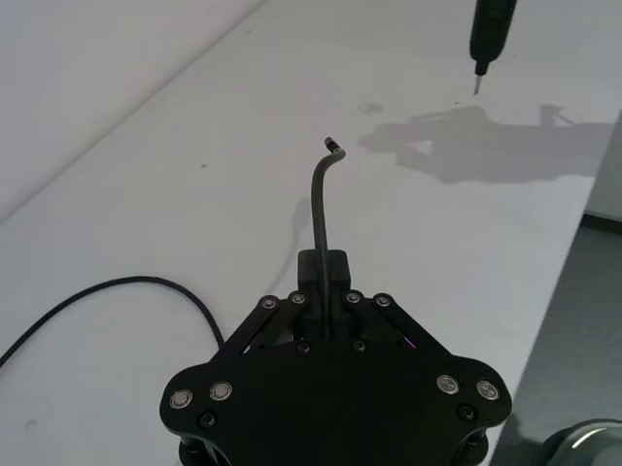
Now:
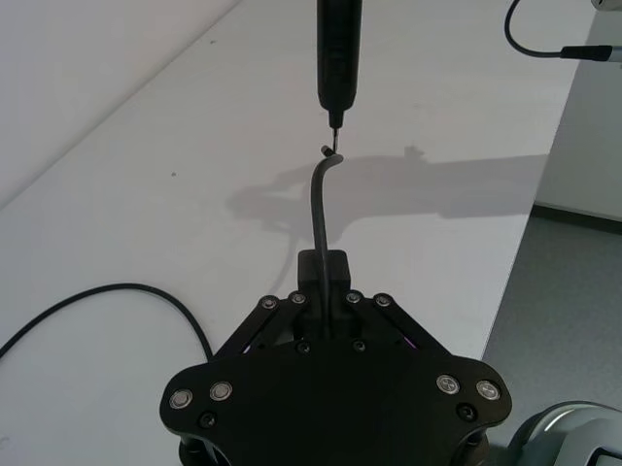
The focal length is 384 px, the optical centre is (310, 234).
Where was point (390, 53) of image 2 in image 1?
[431, 45]
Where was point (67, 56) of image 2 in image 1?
[100, 46]
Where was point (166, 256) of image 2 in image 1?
[184, 250]
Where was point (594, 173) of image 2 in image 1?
out of view
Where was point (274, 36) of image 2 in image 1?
[309, 28]
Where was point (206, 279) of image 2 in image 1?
[222, 276]
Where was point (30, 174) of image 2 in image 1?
[59, 163]
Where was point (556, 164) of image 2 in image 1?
[611, 170]
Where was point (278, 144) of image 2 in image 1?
[307, 137]
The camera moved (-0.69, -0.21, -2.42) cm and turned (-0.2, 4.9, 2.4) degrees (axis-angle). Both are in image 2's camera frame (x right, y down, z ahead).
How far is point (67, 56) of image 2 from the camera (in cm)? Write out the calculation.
Match in image 1: (100, 46)
Lens distortion: small
With the camera's turn undone = (100, 46) rotated by (0.2, -4.9, -2.4) degrees = (46, 44)
Parallax in x = 46 - 67 = -21 px
Pixels from centre = 46 - 310 = -264 px
Depth = (focal length · move right - pixels from centre · move ahead) / parallax = (384 · (-0.69) - (-264) · (-2.42)) / (-21) = (-264.96 - 638.88) / (-21) = -903.84 / (-21) = 43.0 cm
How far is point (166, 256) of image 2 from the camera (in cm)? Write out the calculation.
Match in image 1: (184, 250)
Lens distortion: small
With the camera's turn undone = (184, 250) rotated by (0.2, -4.9, -2.4) degrees = (147, 255)
Parallax in x = 147 - 166 = -19 px
Pixels from centre = 147 - 310 = -163 px
Depth = (focal length · move right - pixels from centre · move ahead) / parallax = (384 · (-0.69) - (-163) · (-2.42)) / (-19) = (-264.96 - 394.46) / (-19) = -659.42 / (-19) = 34.7 cm
